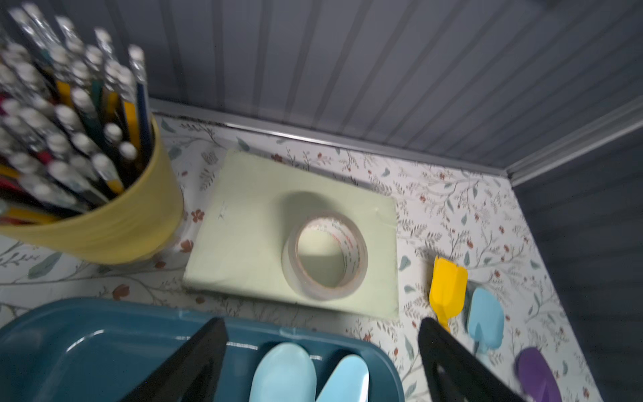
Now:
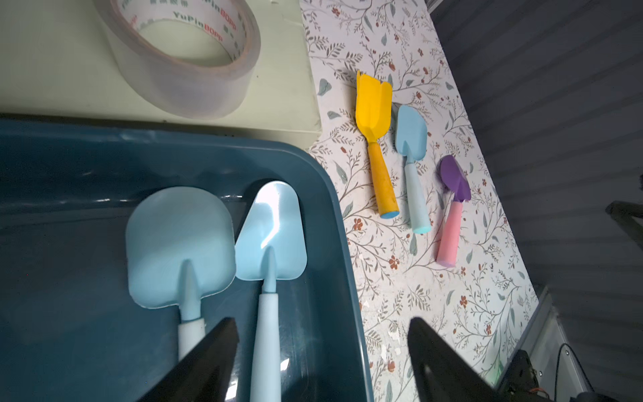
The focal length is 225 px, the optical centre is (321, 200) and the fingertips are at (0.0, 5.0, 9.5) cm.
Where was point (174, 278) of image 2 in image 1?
out of view
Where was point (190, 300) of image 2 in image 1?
out of view
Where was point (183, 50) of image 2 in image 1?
[316, 248]
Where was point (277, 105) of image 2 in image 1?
[367, 293]
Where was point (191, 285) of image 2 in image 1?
out of view
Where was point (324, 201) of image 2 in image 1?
[390, 389]
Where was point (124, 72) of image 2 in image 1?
[285, 273]
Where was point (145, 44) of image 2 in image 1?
[304, 275]
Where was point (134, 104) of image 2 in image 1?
[284, 290]
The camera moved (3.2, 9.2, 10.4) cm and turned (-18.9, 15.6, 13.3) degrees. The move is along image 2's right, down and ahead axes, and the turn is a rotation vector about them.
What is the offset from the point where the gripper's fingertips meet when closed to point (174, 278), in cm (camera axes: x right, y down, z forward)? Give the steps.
Same point in image 1: out of view, so can't triangulate
Depth ≈ 17.5 cm
Right of the camera ≈ -11.4 cm
Down from the camera ≈ 5.7 cm
From the fingertips = (right, down, depth) − fingertips = (-11.4, 5.7, 17.5) − (0.0, 5.0, 9.5) = (-11.4, 0.7, 8.0) cm
Between the fingers? no
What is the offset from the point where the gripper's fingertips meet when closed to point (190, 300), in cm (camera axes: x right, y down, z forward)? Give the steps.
Same point in image 1: out of view, so can't triangulate
Depth ≈ 17.8 cm
Right of the camera ≈ -10.3 cm
Down from the camera ≈ 7.5 cm
From the fingertips = (right, down, depth) − fingertips = (-10.3, 7.5, 17.8) − (0.0, 5.0, 9.5) = (-10.3, 2.5, 8.3) cm
Between the fingers? no
